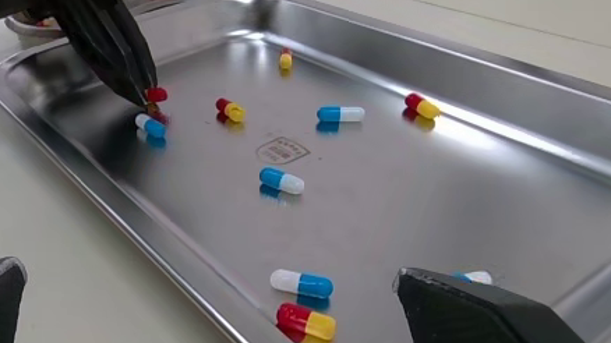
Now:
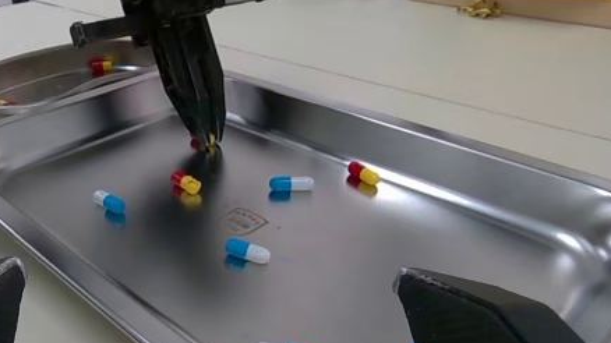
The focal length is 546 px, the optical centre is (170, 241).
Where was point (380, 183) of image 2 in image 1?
[439, 117]
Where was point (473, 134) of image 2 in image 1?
[558, 67]
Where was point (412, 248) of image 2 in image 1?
[461, 186]
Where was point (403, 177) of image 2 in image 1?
[466, 112]
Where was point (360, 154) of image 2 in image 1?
[423, 85]
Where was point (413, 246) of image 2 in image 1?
[463, 184]
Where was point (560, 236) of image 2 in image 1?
out of view
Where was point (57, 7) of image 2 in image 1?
out of view
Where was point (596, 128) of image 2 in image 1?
out of view
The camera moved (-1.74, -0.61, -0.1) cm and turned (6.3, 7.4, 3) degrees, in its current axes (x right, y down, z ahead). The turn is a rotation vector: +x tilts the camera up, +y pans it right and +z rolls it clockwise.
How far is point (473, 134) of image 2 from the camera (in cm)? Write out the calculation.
Same point in image 1: (558, 67)
Lens distortion: too large to triangulate
Depth by eye ≈ 33.6 cm
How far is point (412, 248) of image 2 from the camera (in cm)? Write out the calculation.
Same point in image 1: (461, 186)
Lens distortion: small
With the camera's turn undone = (461, 186) rotated by (-6.3, -7.4, -3) degrees = (373, 235)
Disparity in x = 373 - 412 = -39 px
Pixels from centre = 373 - 170 = 203 px
Depth = (focal length · move right - pixels from centre · move ahead) / disparity = (546 · (-1.74) - 203 · (-0.1)) / (-39) = (-950.04 - (-20.3)) / (-39) = -929.74 / (-39) = 23.8 cm
